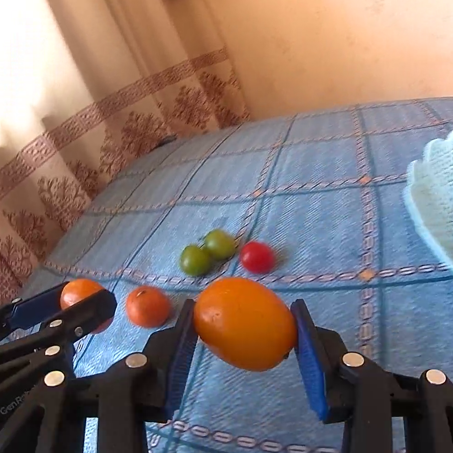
Flicking between left and right images of a stereo camera here, which would appear to jump more: the orange fruit @ (244, 322) or the red tomato @ (256, 256)?
=> the orange fruit
With a depth crop keeping only points closer than some threshold, which of the red tomato @ (256, 256) or the orange fruit @ (244, 322) could be kept while the other is removed?
=> the orange fruit
